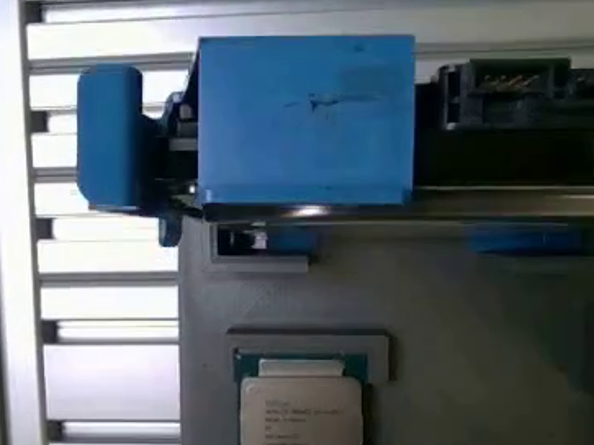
[request] Not the pixel distance, the real one: how far is pixel x=293, y=413 from the cpu seen at x=300, y=427? Give it in m.
[reply] About 0.006 meters
[request] need distance pixel x=259, y=244 to pixel x=177, y=226
Give it in m.
[reply] About 0.114 meters
[request] Compute the depth of the cpu seen at x=300, y=427 in camera coordinates. Give it in m.
[reply] About 0.218 meters
